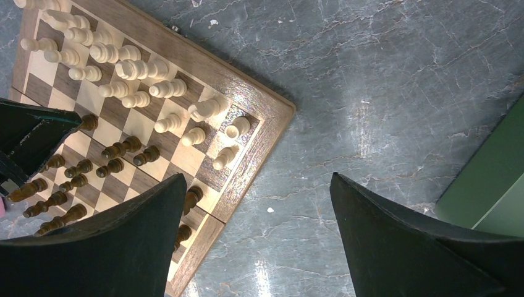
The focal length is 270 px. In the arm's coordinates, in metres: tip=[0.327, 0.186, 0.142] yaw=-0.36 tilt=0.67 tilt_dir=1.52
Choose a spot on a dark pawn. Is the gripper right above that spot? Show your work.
Dark pawn: pixel (149, 156)
Where the gripper would land: (288, 135)
Error right in the picture ≈ -0.136 m
Error up in the picture ≈ -0.020 m
Picture right, in the arm's axes = (cos(yaw), sin(yaw)) = (cos(-0.36), sin(-0.36)) = (0.936, -0.352)
Picture up, in the arm's axes = (-sin(yaw), cos(yaw)) = (0.352, 0.936)
Move = error right × picture right + error up × picture up = -0.136 × (0.936, -0.352) + (-0.020) × (0.352, 0.936) = (-0.134, 0.029) m
New position = tip + move = (0.327, 0.186) + (-0.134, 0.029) = (0.193, 0.215) m
Distance to move = √((-0.134)² + 0.029²) = 0.137 m
Lined up (within 0.02 m)? 0.137 ≥ 0.02, so no
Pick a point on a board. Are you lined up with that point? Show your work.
Board: pixel (44, 86)
Where the gripper would land: (288, 135)
Error right in the picture ≈ -0.263 m
Error up in the picture ≈ 0.048 m
Picture right, in the arm's axes = (cos(yaw), sin(yaw)) = (cos(-0.36), sin(-0.36)) = (0.936, -0.352)
Picture up, in the arm's axes = (-sin(yaw), cos(yaw)) = (0.352, 0.936)
Move = error right × picture right + error up × picture up = -0.263 × (0.936, -0.352) + 0.048 × (0.352, 0.936) = (-0.229, 0.138) m
New position = tip + move = (0.327, 0.186) + (-0.229, 0.138) = (0.098, 0.324) m
Distance to move = √((-0.229)² + 0.138²) = 0.267 m
Lined up (within 0.02 m)? 0.267 ≥ 0.02, so no
